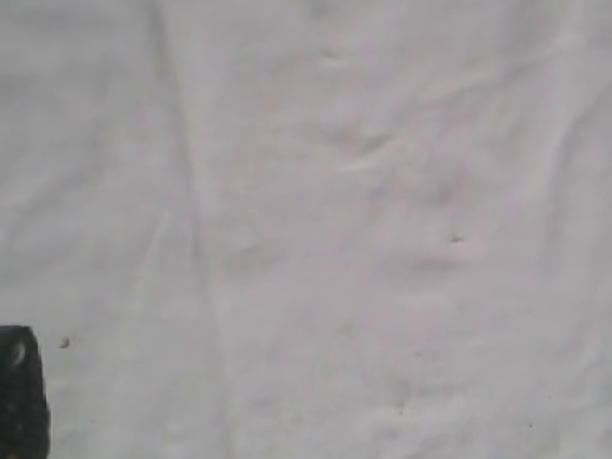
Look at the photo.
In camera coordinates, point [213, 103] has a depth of 247 mm.
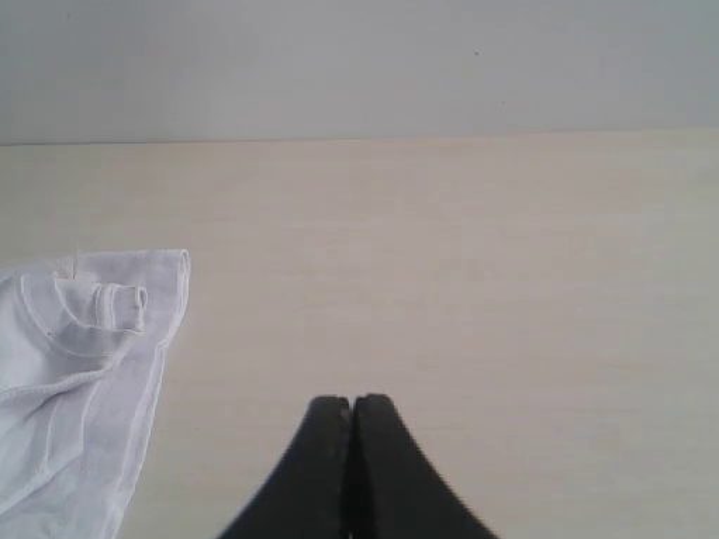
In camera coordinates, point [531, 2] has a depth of 584 mm.
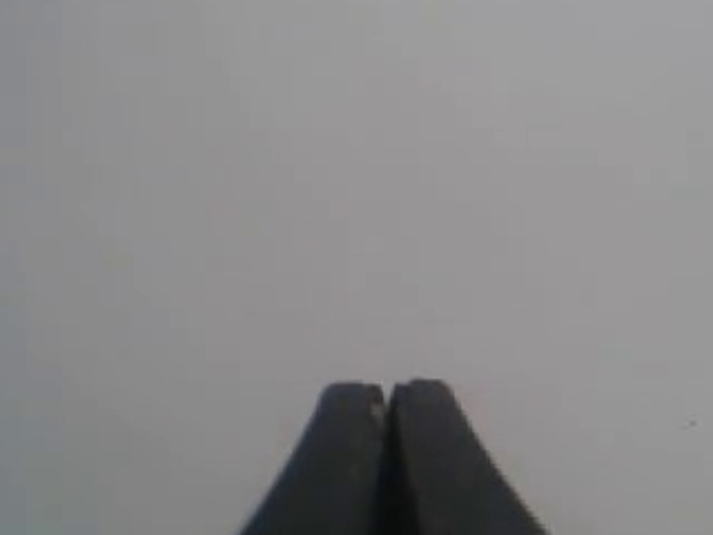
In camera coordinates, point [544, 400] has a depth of 674 mm.
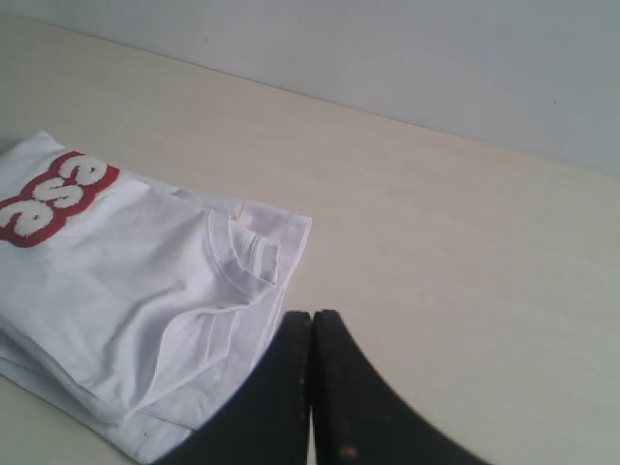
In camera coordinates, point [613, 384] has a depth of 419 mm.
